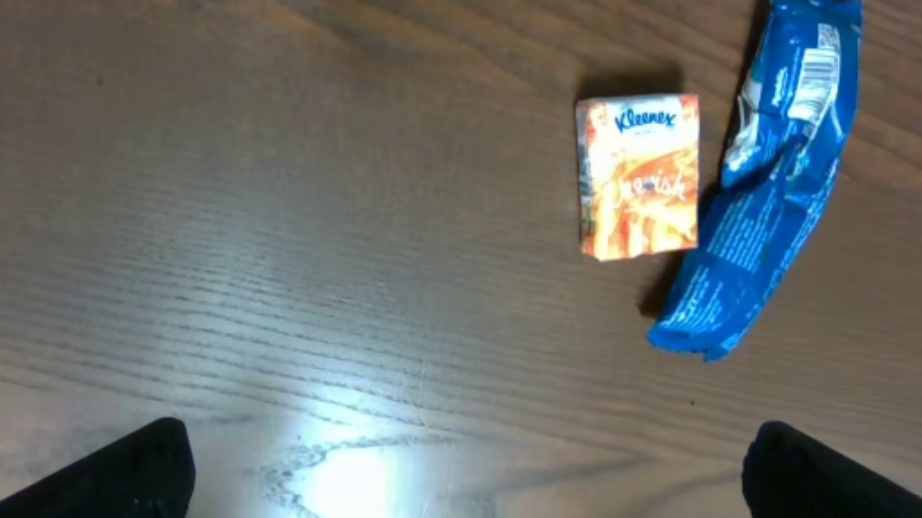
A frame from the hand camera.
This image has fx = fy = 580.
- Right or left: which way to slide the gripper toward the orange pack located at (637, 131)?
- Right!
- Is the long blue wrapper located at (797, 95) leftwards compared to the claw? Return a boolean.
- false
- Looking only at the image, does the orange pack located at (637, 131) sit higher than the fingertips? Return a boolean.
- True.
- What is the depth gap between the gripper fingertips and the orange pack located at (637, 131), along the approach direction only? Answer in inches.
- Estimated 7.3in.
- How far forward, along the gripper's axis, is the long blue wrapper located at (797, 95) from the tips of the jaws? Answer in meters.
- 0.203m.
